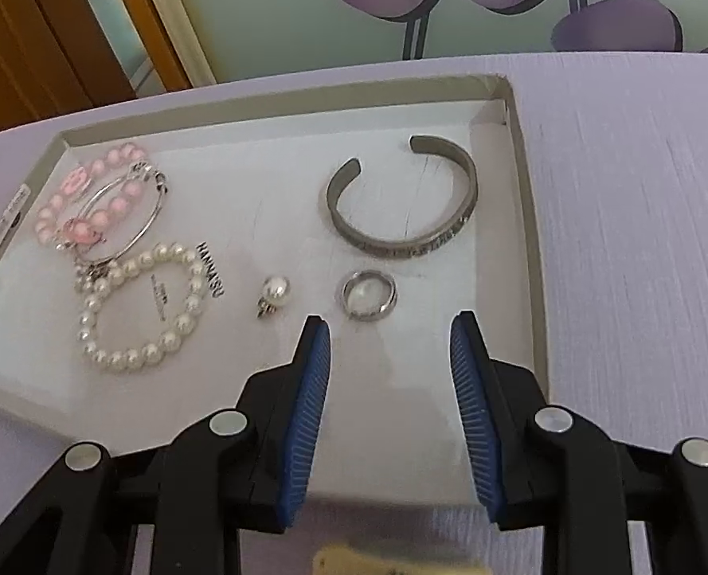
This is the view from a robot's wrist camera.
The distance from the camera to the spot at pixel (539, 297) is 0.151m.
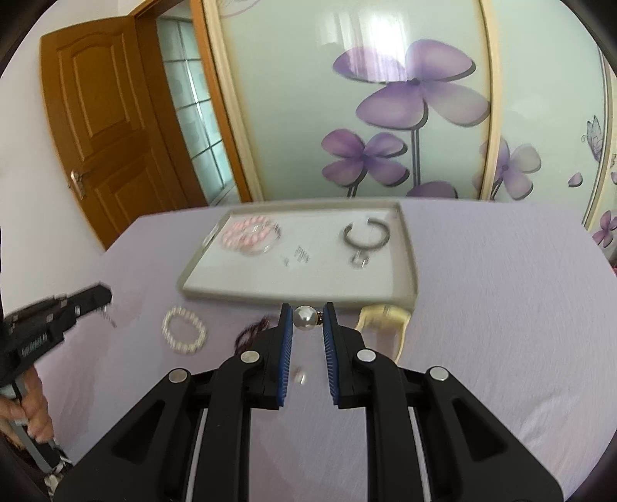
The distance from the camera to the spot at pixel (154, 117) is 1.238m.
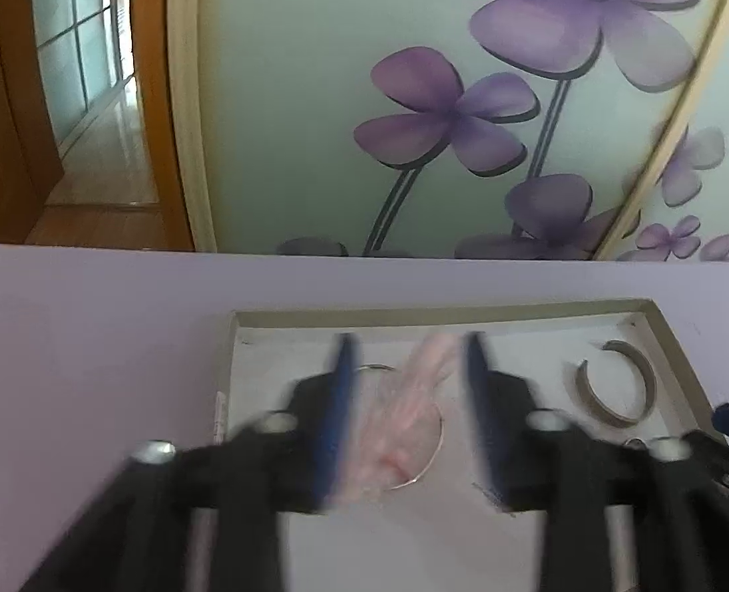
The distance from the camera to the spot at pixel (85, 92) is 1.604m.
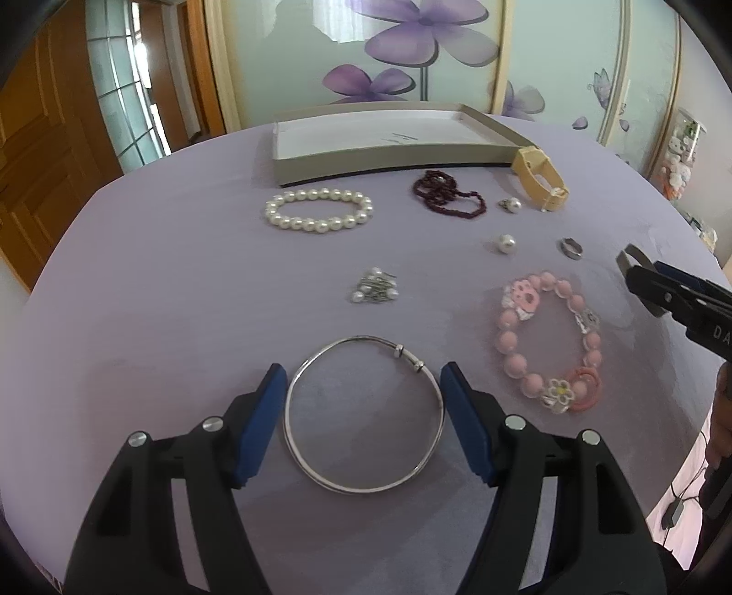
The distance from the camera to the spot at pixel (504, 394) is 0.117m.
